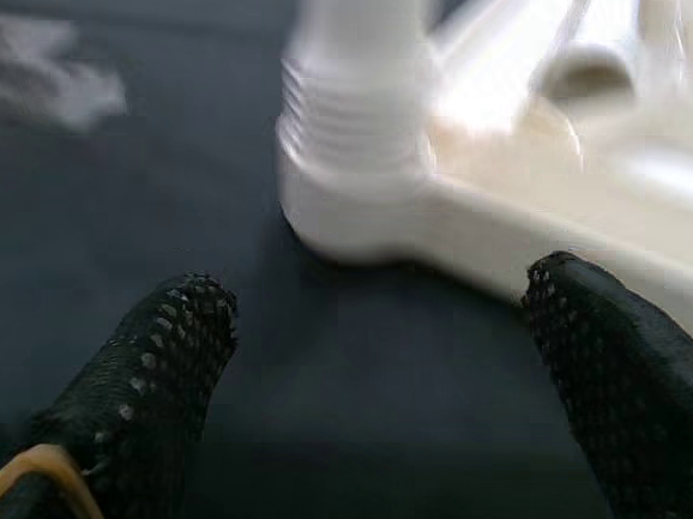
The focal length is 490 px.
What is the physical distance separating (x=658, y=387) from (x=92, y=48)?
292 mm

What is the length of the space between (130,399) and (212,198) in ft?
0.472

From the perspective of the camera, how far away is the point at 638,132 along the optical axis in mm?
230

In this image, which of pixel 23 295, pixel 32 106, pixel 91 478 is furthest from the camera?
pixel 32 106

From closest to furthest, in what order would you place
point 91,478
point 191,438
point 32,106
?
1. point 91,478
2. point 191,438
3. point 32,106

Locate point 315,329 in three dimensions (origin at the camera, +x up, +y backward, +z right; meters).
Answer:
(-0.023, -0.161, -0.010)

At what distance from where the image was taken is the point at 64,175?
0.192 m

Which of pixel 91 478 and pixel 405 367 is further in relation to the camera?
pixel 405 367

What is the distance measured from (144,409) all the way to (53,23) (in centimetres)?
29.1

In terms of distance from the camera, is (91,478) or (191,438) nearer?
(91,478)

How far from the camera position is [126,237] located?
0.572 feet

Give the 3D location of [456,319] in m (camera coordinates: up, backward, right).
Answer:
(-0.021, -0.172, 0.039)

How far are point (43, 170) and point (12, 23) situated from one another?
5.17 inches

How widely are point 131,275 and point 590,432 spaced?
0.143 m

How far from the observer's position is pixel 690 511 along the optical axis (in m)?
0.060

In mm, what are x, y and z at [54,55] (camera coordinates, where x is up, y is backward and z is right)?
(105, -247, -150)

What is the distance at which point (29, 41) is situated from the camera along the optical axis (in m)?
0.253

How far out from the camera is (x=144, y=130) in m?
0.218

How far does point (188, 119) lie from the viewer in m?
0.228

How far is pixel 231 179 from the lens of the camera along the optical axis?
0.204 m

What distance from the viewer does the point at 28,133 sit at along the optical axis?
0.206m

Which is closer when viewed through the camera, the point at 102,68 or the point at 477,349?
the point at 477,349

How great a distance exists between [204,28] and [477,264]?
22.4cm
